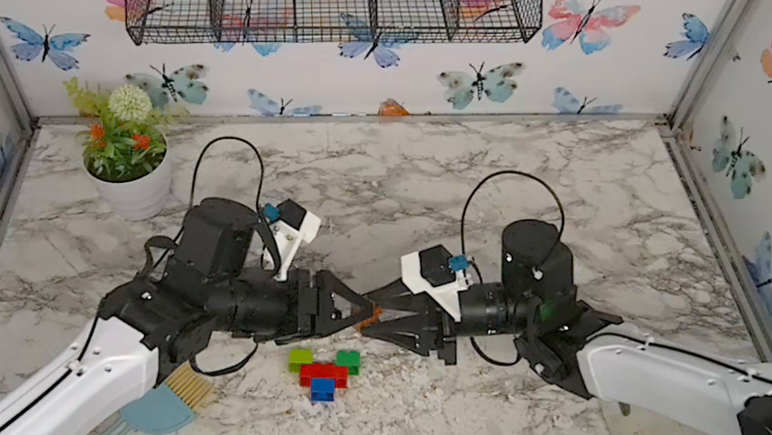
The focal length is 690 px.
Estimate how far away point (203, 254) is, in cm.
61.1
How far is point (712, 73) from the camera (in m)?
1.17
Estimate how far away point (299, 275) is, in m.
0.68
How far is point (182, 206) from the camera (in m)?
1.11
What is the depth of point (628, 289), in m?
1.02
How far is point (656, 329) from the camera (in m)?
0.97
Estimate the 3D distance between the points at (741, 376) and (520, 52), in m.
0.76
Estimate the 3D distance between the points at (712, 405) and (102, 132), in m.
0.79
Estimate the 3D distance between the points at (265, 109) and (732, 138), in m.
0.79
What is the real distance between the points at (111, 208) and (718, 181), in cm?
101.2
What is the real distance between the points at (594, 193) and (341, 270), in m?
0.45
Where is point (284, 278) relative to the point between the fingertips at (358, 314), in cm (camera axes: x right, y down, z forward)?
-7.8, -4.6, -4.7
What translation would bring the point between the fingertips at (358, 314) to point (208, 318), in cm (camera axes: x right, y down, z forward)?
-14.1, -2.3, -14.0
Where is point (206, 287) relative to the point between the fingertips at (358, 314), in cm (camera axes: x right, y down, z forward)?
-14.3, -5.0, -13.9
